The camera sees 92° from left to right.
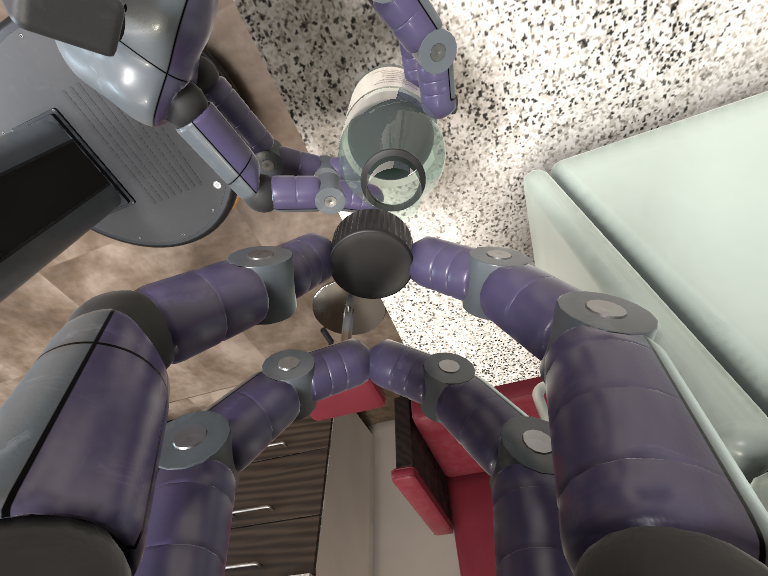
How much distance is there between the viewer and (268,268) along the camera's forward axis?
108 mm

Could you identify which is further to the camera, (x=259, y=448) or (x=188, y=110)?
(x=188, y=110)

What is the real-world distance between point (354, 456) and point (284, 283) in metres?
1.873

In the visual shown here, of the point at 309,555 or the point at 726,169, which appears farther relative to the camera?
the point at 309,555

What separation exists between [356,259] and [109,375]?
8.5cm

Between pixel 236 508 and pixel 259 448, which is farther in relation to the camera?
pixel 236 508

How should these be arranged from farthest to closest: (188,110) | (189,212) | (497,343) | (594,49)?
(189,212), (497,343), (594,49), (188,110)

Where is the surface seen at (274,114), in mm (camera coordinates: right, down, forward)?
(-334, -529, 1131)

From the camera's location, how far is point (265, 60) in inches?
11.28

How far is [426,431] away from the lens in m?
1.365

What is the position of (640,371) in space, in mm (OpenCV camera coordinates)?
(44, 14, 64)

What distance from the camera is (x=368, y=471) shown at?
1906 millimetres

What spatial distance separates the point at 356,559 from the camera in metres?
1.533

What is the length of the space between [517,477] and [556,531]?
16mm

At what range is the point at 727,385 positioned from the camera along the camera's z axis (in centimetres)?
14.6

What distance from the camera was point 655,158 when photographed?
27.3 cm

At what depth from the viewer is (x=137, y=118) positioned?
0.180m

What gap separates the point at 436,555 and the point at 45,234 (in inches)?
69.95

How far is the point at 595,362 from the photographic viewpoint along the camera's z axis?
0.223ft

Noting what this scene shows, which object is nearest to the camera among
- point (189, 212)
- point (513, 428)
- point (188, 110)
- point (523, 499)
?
point (523, 499)

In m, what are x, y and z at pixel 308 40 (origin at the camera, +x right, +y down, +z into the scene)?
(-0.057, -0.186, 0.278)

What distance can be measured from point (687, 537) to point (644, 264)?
0.687 feet

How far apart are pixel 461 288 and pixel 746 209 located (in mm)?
200
